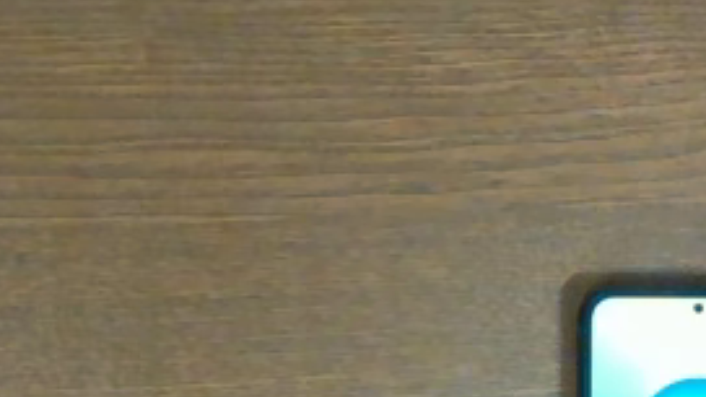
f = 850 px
The spot at pixel (637, 198) lies at roughly 294 mm from the camera.
The spot at pixel (554, 307) lies at roughly 288 mm from the camera.
The estimated depth of the spot at pixel (276, 203) from the camera is 279 mm.
